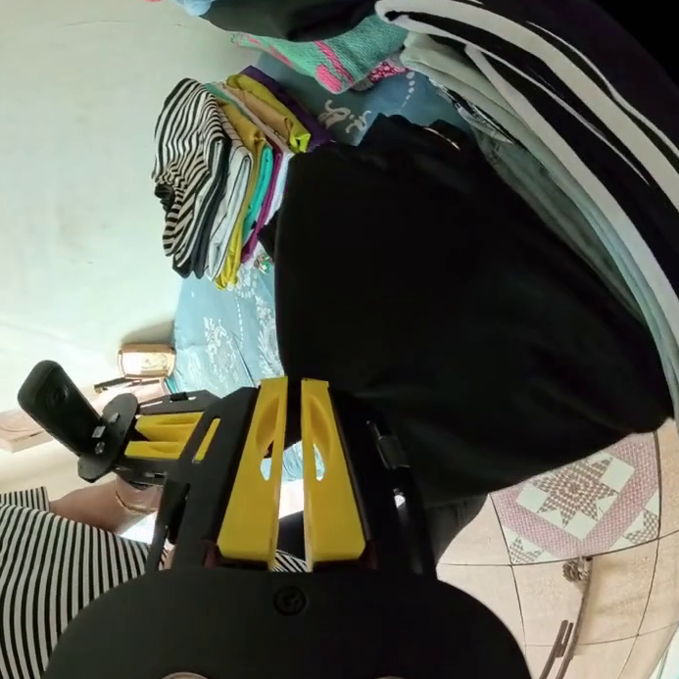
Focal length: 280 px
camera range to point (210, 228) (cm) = 37
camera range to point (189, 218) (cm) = 36
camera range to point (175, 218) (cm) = 38
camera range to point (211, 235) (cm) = 38
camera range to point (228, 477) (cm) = 7
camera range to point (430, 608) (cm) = 4
